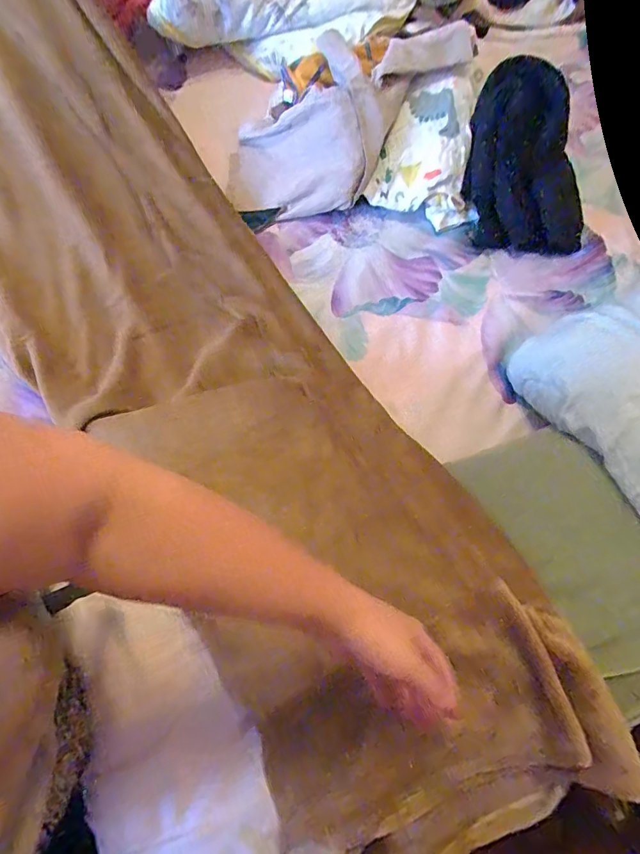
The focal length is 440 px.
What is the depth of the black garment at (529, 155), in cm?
75.7
